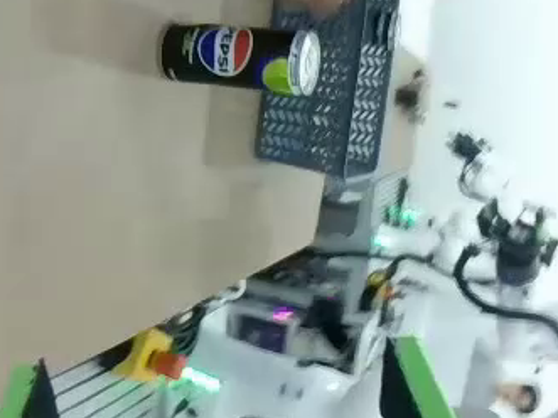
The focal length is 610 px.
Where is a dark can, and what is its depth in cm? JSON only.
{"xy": [201, 54], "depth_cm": 52.6}
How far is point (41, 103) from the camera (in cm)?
42.4
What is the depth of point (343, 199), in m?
2.84
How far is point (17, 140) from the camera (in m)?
0.41
